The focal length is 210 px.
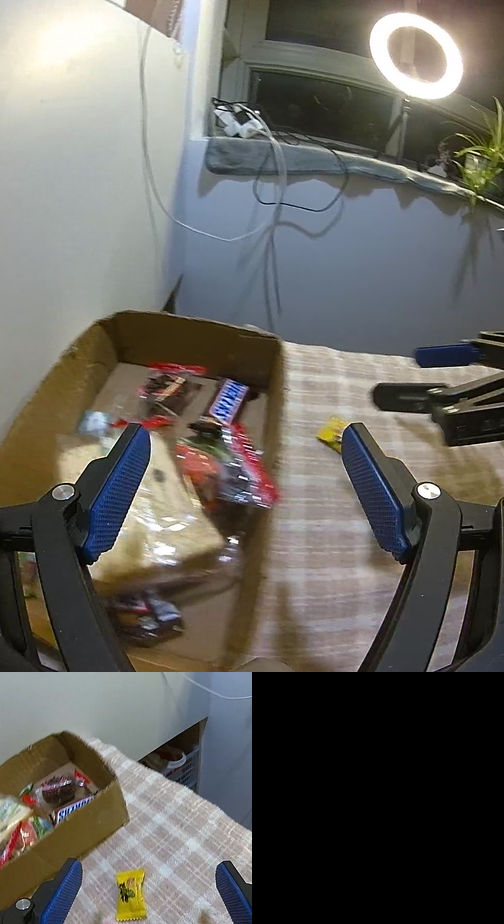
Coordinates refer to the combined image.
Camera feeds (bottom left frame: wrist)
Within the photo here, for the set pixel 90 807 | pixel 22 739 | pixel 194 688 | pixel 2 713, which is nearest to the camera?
pixel 90 807

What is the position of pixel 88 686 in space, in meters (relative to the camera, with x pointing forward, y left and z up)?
(0.332, 0.070, 0.198)

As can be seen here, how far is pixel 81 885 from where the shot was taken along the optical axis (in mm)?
196

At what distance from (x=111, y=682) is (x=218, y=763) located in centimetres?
49.7

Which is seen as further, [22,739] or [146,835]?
[22,739]

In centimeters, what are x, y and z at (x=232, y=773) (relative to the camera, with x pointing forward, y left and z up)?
(65.4, -36.7, 9.0)

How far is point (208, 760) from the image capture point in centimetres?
72.1

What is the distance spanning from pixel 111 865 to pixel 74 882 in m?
0.106

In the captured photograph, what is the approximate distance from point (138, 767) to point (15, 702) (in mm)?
219

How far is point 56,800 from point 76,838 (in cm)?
7.8

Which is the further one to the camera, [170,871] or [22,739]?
[22,739]

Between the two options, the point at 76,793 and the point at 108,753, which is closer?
the point at 76,793

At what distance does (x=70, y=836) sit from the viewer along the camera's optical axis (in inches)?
7.38

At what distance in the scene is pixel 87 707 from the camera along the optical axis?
355 mm

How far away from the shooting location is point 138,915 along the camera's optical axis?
162 mm

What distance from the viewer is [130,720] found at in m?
0.434

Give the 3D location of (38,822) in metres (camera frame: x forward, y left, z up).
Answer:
(0.229, 0.103, -0.027)

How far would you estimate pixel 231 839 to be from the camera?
0.628ft

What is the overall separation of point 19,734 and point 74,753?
0.334 ft

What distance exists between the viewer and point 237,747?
0.578 metres

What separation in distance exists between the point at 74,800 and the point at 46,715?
0.162 meters

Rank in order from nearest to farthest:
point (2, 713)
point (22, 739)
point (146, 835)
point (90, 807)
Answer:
point (90, 807) → point (146, 835) → point (2, 713) → point (22, 739)

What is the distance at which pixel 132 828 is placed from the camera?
0.754 feet
